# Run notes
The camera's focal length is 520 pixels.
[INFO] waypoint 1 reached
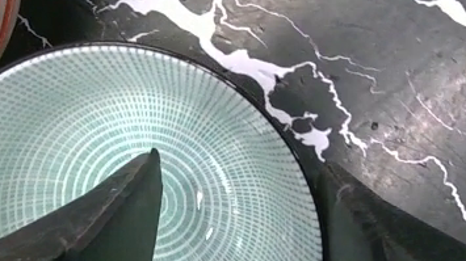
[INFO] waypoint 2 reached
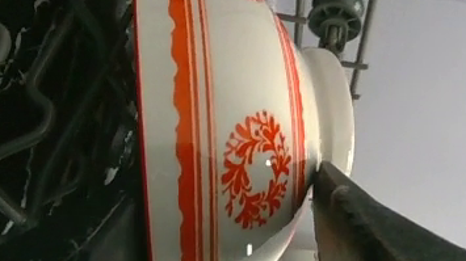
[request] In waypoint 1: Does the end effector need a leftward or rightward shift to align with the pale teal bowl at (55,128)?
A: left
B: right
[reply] A
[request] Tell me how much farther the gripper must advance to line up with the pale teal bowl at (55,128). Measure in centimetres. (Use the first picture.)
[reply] 1.3 cm
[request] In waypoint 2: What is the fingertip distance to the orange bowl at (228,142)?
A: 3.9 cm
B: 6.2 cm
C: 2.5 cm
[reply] A
